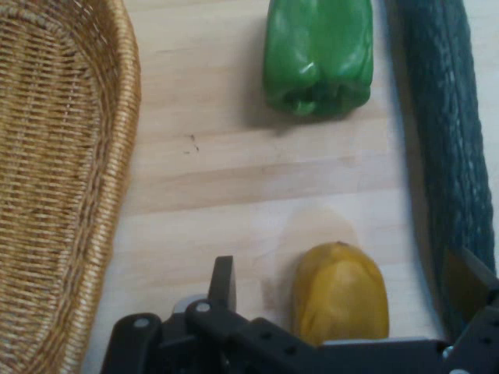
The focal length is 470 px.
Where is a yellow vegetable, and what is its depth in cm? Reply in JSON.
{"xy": [340, 301], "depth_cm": 24.7}
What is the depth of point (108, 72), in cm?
31.8
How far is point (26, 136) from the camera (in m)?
0.319
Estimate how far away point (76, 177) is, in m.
0.315
